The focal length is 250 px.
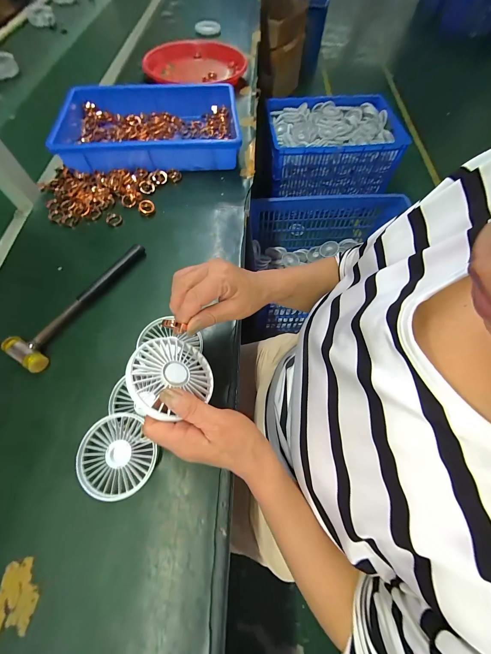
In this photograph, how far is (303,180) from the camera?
4.318 feet

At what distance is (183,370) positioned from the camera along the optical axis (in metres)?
0.26

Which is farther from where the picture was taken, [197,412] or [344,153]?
[344,153]

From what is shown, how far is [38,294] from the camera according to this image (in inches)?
18.87

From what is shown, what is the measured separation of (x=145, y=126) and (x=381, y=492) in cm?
75.6

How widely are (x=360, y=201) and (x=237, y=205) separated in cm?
77.8

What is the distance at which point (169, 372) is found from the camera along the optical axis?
25.0 centimetres

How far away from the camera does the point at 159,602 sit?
0.823ft

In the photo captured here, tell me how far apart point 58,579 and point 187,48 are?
1.24m

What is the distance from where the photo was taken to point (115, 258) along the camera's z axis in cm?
46.5

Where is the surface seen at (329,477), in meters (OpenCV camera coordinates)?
(0.076, 0.136, 0.227)

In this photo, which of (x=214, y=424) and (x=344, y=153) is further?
(x=344, y=153)

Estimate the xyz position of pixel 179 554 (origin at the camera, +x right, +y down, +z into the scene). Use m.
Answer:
(-0.070, 0.243, 0.266)

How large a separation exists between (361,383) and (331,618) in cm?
22.8

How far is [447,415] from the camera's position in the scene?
156 millimetres

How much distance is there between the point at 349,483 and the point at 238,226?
1.397ft

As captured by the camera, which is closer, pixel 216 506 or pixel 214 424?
pixel 214 424

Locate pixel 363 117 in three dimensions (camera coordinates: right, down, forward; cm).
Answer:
(66.2, -117.5, 139.8)

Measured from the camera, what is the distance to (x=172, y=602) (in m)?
0.25

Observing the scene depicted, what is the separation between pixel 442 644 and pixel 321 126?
1.69 m

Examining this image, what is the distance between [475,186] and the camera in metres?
0.20

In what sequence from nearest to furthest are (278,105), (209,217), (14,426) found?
(14,426), (209,217), (278,105)

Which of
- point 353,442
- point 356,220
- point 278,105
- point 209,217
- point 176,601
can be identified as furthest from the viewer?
point 278,105
